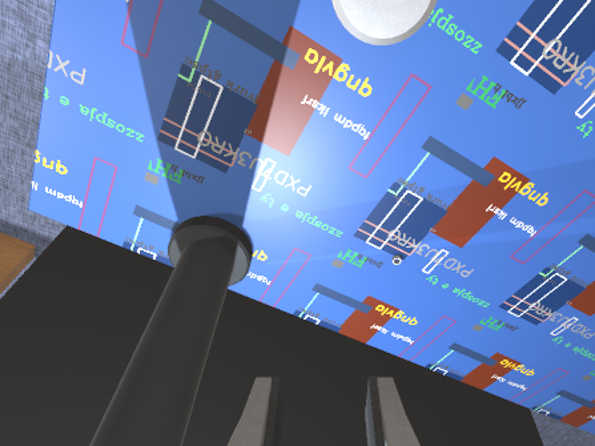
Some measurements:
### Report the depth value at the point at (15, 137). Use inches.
I'd estimate 46.3 inches.

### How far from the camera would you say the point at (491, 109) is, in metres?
Maybe 0.357 metres.

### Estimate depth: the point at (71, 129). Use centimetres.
I'd say 40.8 centimetres.

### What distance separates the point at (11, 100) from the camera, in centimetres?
Roughly 111.6 centimetres from the viewpoint.

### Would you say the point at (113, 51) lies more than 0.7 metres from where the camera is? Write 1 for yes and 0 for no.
0

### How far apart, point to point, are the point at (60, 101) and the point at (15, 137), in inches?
About 37.4 inches apart.

